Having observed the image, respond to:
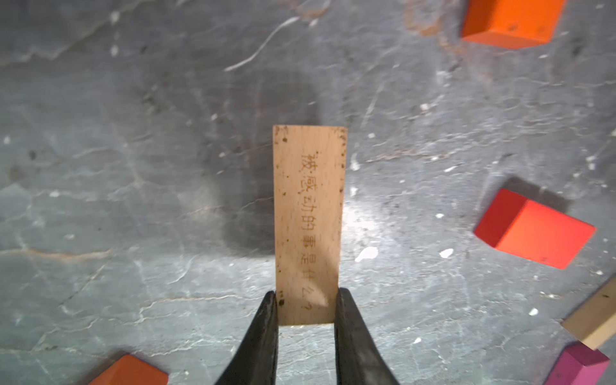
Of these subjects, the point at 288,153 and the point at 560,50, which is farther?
the point at 560,50

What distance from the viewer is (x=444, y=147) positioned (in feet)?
0.352

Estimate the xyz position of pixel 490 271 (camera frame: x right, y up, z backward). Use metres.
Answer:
(0.123, -0.055, -0.144)

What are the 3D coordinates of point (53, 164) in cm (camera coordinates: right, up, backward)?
(-9.9, 0.7, -8.4)

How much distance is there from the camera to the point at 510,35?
80 millimetres

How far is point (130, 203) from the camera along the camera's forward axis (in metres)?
0.093

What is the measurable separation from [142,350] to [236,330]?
0.169ft

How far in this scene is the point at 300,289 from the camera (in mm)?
83

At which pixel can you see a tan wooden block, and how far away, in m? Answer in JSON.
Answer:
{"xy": [308, 223], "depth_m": 0.077}

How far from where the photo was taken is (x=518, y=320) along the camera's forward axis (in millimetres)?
169

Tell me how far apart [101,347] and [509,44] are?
0.240 m

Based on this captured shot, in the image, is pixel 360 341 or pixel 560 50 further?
pixel 560 50

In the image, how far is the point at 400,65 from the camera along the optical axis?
0.090 meters

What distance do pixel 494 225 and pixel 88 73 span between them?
0.643 feet

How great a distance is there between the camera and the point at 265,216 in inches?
4.13

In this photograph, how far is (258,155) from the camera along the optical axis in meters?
0.095

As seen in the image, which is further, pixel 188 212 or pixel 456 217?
pixel 456 217

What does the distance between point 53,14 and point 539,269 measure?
11.07 inches
